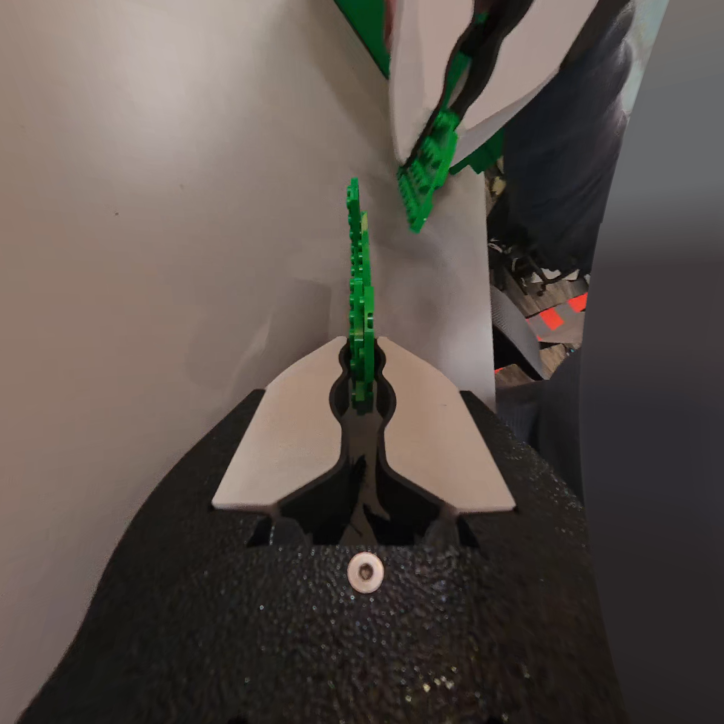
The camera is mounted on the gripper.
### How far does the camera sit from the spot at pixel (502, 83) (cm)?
10.8 centimeters

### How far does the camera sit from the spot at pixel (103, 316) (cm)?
10.0 centimeters

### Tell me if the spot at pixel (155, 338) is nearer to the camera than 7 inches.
yes

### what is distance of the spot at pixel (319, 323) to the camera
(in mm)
166 millimeters

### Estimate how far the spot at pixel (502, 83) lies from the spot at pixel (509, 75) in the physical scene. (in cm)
0.3 centimeters

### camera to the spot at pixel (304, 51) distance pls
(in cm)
25.0 centimeters

